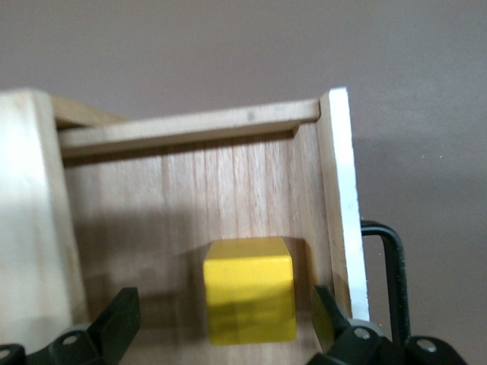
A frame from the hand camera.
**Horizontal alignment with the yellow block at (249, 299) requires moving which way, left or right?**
right

